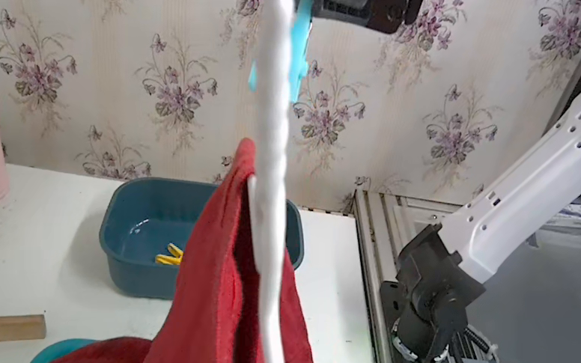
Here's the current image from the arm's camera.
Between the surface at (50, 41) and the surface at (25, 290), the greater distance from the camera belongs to the surface at (50, 41).
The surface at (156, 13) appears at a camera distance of 29 inches.
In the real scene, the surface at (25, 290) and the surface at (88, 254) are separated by 3 inches, point to point.
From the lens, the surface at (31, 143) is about 33 inches away.
